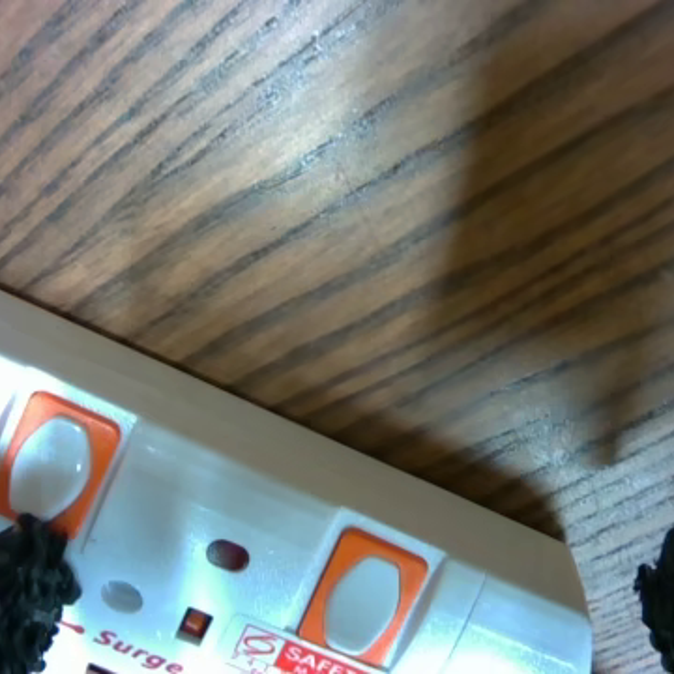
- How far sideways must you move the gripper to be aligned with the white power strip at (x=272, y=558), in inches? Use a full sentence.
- Laterally, the white power strip at (x=272, y=558) lies away from the gripper tips by 0.6 inches to the left.
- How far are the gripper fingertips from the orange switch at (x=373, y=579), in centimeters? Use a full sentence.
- The distance separating the orange switch at (x=373, y=579) from the fingertips is 0.6 centimeters.
